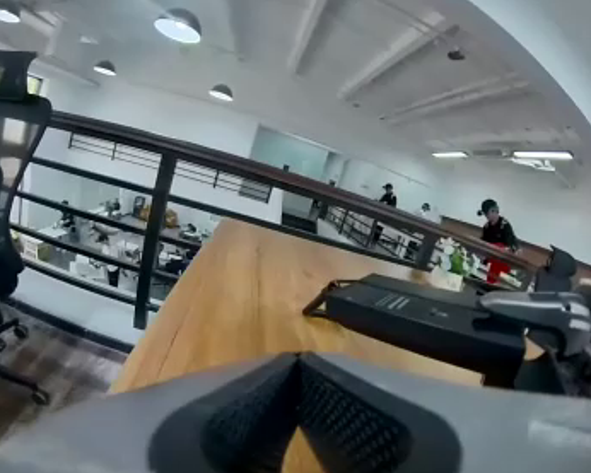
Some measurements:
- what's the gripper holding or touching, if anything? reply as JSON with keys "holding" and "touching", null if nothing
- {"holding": null, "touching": null}
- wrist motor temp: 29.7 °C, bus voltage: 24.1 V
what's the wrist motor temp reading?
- The wrist motor temperature is 29.7 °C.
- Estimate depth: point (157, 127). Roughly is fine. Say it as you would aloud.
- four hundred sixty-seven centimetres
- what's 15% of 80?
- It's 12
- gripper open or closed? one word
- Closed
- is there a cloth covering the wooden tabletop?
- No, it's bare
